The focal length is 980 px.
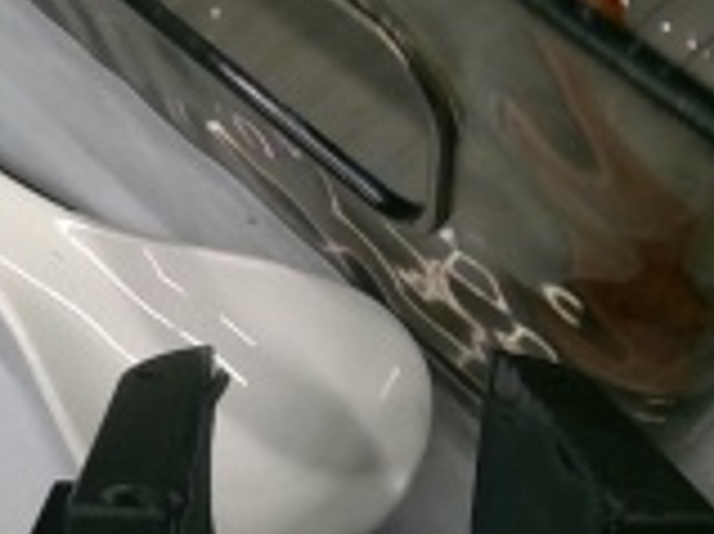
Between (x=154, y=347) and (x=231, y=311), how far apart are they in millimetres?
12

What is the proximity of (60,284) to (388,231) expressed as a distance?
5.1 centimetres

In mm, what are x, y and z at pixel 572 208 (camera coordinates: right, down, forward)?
(18, -5, 88)

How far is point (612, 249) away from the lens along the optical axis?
0.09m

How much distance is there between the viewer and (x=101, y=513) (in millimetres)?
66

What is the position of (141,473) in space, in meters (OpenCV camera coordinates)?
(-0.016, 0.016, 0.072)

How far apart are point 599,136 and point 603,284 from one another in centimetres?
2.0

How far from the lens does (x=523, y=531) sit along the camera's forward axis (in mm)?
86

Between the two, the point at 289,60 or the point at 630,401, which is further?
the point at 289,60

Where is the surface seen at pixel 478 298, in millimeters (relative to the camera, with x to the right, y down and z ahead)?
(14, 4, 115)

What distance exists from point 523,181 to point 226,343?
1.98 inches

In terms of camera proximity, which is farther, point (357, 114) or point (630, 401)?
point (357, 114)

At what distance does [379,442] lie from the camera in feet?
0.37

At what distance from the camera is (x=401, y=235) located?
12.0 centimetres

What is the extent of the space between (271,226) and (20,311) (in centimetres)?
4.0

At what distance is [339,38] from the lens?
0.547ft

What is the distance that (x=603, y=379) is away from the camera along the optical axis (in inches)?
3.75

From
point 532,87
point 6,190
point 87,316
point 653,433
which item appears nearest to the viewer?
point 532,87

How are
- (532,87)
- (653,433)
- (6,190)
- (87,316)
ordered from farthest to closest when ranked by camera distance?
(6,190) → (87,316) → (653,433) → (532,87)

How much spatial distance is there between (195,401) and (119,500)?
1.7 centimetres

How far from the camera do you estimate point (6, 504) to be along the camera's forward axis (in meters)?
0.13

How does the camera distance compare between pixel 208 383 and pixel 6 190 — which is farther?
pixel 6 190

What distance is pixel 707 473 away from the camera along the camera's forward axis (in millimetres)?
131
